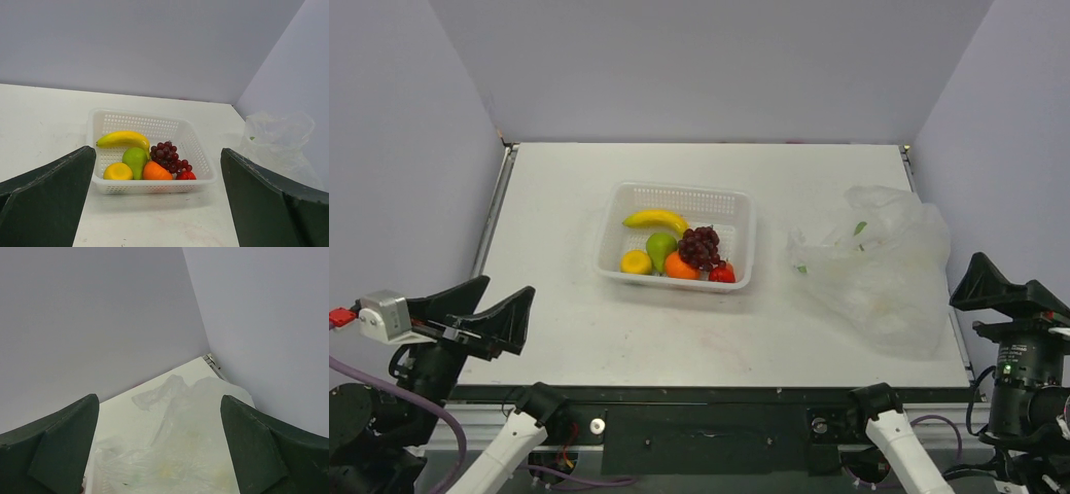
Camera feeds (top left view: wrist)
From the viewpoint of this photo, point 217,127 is one hundred centimetres away.
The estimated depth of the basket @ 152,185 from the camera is fifty-five centimetres.
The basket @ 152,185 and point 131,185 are six centimetres apart.
